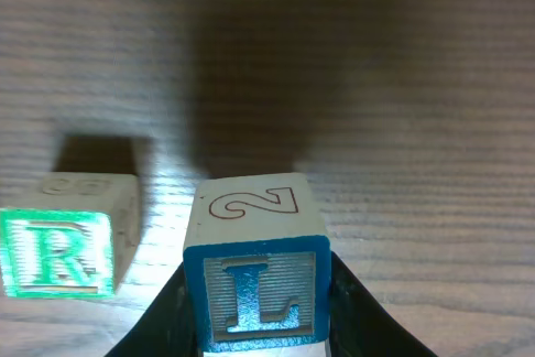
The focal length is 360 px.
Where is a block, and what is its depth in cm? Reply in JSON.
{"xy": [258, 258], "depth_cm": 7.7}
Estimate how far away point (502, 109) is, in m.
0.123
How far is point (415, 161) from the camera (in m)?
0.126
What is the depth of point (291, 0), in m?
0.110
